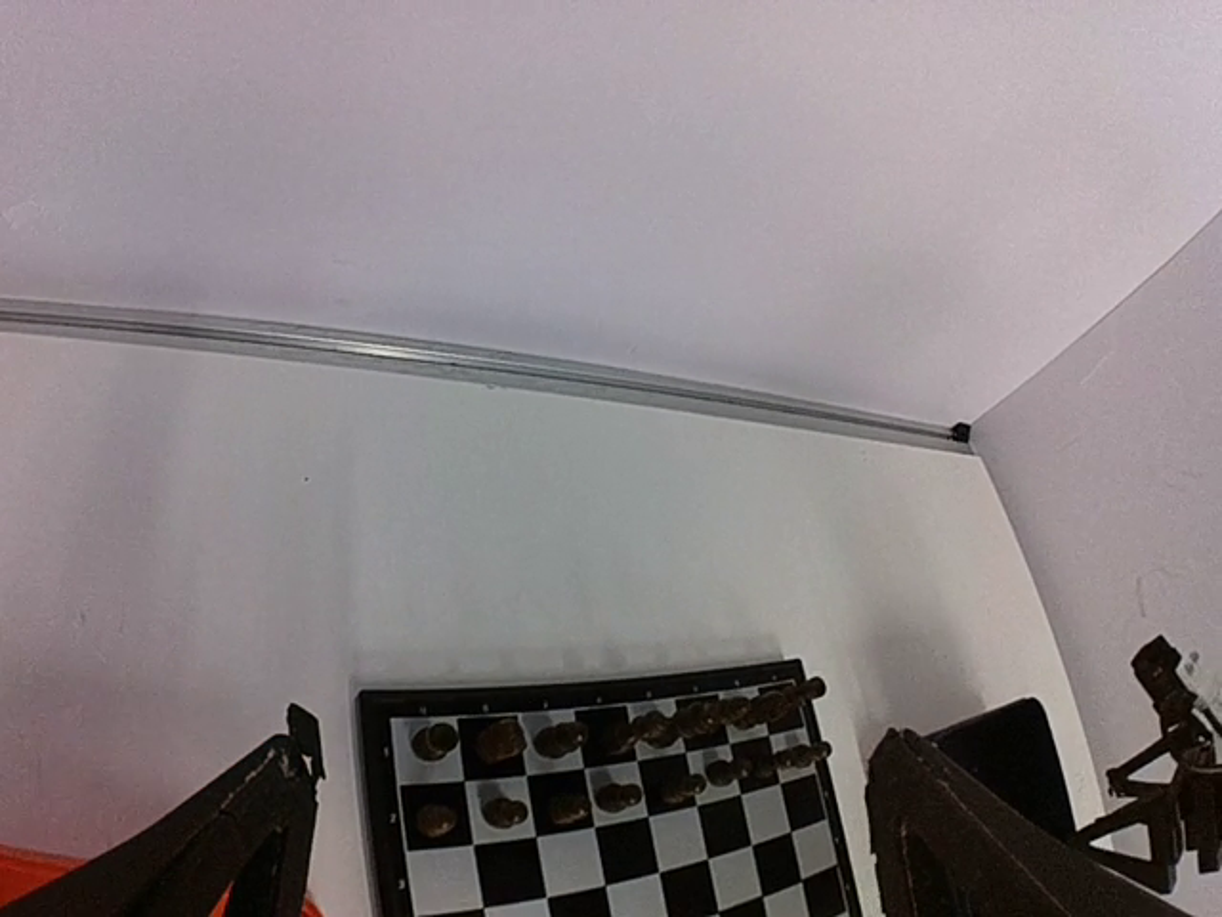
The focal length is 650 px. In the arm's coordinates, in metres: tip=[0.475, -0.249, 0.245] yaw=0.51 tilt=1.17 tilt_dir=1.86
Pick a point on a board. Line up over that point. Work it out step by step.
Board: pixel (753, 849)
Spot straight below the gripper: (366, 835)
Gap right in the picture ≈ 0.212 m
Gap up in the picture ≈ 0.002 m
Picture right, in the arm's axes = (cos(yaw), sin(yaw)) = (cos(0.51), sin(0.51)) = (0.873, 0.488)
Picture up, in the arm's axes = (-sin(yaw), cos(yaw)) = (-0.488, 0.873)
Move = gap right × picture right + gap up × picture up = 0.212 × (0.873, 0.488) + 0.002 × (-0.488, 0.873) = (0.184, 0.105) m
New position = tip + move = (0.475, -0.249) + (0.184, 0.105) = (0.659, -0.144) m
Length of the move = √(0.184² + 0.105²) = 0.212 m
Lined up already (within 0.02 m)? 0.212 ≥ 0.02, so no
